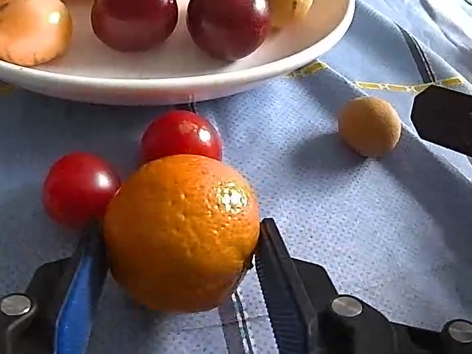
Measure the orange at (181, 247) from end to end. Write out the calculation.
True size ≈ 4.3 cm
Endpoints: (181, 154), (181, 311)
Size in pixels = 311 − 154 = 157 px
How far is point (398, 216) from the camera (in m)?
0.155
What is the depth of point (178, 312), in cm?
10.4
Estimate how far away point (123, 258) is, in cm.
10.2
